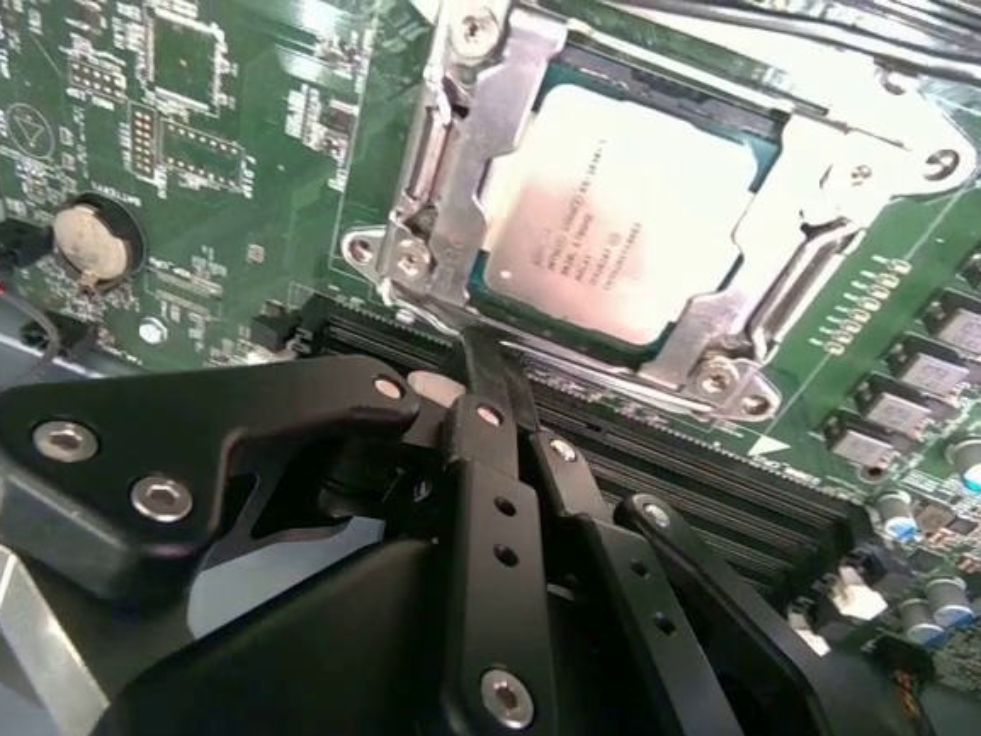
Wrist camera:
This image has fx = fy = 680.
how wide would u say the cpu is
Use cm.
4.3cm
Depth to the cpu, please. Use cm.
12.7cm
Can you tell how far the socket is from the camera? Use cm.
14.1cm
